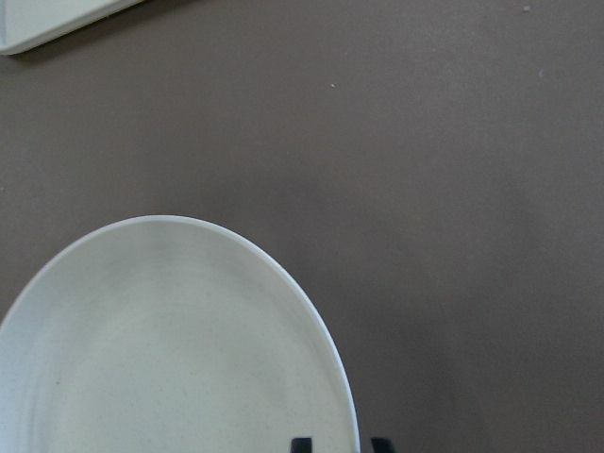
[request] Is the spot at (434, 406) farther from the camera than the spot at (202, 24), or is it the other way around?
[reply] The more distant is the spot at (202, 24).
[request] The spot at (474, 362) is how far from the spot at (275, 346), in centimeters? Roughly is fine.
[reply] The distance is about 9 cm.
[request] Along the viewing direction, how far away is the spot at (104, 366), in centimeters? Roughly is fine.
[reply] Somewhere near 23 cm.
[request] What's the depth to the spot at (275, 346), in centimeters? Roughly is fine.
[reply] 20 cm, roughly.
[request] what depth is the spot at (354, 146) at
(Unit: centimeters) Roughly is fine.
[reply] The camera is 23 cm from the spot at (354, 146).
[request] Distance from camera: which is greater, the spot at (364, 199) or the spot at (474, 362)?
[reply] That's the spot at (364, 199).
